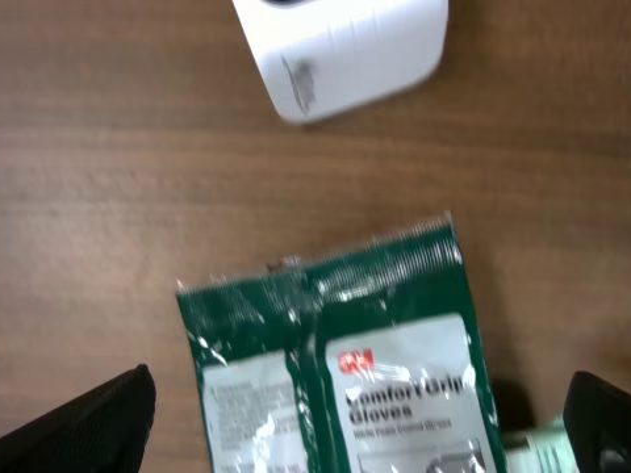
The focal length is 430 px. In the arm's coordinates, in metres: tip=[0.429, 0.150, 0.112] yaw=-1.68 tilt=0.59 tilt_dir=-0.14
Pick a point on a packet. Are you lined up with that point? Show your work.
Packet: at (335, 340)
Spot straight below the gripper: (357, 351)
Error right in the image ≈ -0.009 m
Error up in the image ≈ 0.004 m
Image right, in the arm's axes = (cos(yaw), sin(yaw)) = (cos(-1.68), sin(-1.68)) = (-0.109, -0.994)
Image up, in the arm's axes = (-sin(yaw), cos(yaw)) = (0.994, -0.109)
Move = error right × image right + error up × image up = -0.009 × (-0.109, -0.994) + 0.004 × (0.994, -0.109) = (0.005, 0.009) m
New position = tip + move = (0.429, 0.150) + (0.005, 0.009) = (0.434, 0.159) m
Distance to move = √(0.005² + 0.009²) = 0.010 m
Lined up (within 0.02 m)? 0.010 < 0.02, so yes
